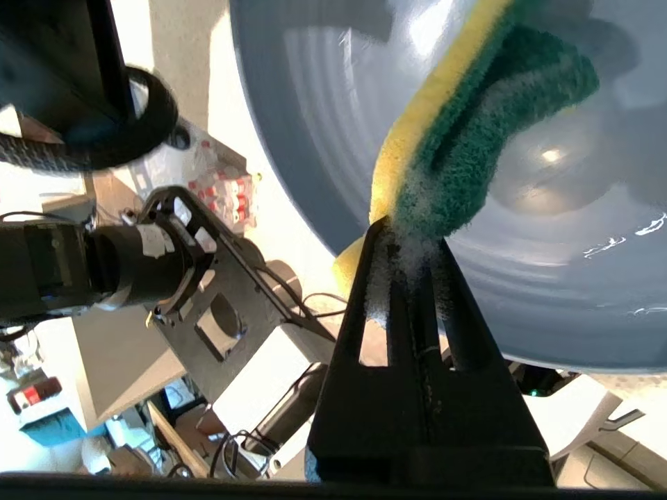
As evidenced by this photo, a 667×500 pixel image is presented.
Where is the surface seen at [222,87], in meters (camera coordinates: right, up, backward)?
(-0.085, 0.126, -0.352)

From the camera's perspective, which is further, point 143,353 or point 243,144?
point 143,353

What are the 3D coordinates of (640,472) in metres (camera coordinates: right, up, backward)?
(0.779, -0.565, -1.070)

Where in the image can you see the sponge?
(471,132)

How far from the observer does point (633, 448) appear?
1069 millimetres

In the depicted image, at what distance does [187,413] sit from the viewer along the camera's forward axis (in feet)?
5.93

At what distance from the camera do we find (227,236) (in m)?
0.49

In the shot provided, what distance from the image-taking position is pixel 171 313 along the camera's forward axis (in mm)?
518

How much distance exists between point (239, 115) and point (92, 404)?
1.35 metres

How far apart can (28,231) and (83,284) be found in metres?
0.06

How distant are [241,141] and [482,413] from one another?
32.2 cm

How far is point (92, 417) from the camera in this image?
4.584 feet

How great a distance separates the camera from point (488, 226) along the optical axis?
0.728ft

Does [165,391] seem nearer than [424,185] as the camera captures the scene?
No

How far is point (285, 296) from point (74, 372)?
46.14 inches

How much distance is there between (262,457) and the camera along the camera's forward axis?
45.7cm

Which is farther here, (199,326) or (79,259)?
(199,326)

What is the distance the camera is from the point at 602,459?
3.692ft
